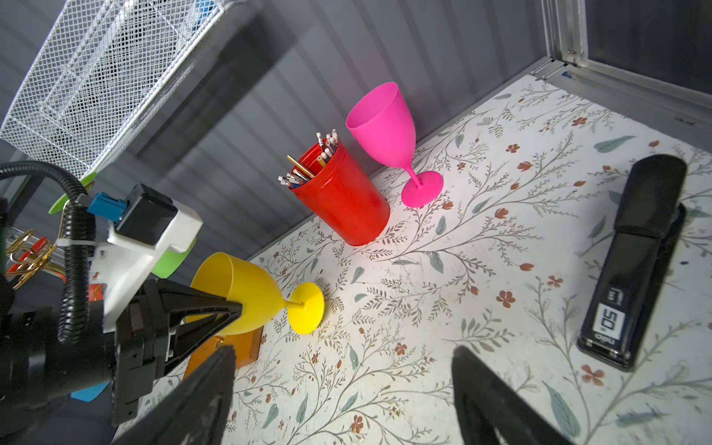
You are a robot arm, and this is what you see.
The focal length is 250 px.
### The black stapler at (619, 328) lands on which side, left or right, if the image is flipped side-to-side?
left

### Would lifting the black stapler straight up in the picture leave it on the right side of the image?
yes

